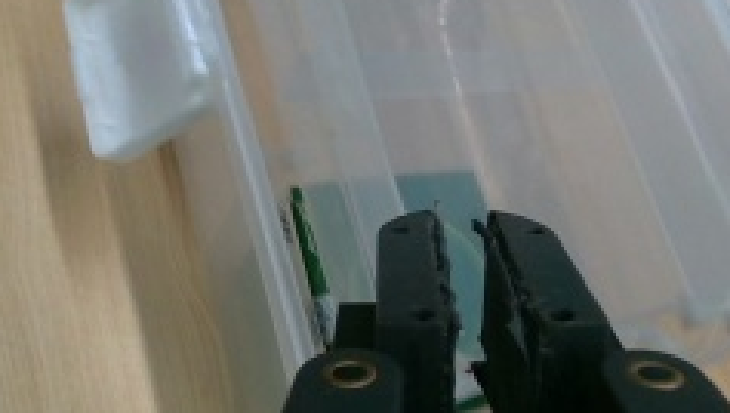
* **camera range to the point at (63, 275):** 10.3 inches
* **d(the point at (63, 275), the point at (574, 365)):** 9.2 inches
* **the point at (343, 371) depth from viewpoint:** 2.9 inches
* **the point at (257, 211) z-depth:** 7.7 inches
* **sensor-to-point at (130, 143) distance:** 8.9 inches
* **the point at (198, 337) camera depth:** 10.7 inches
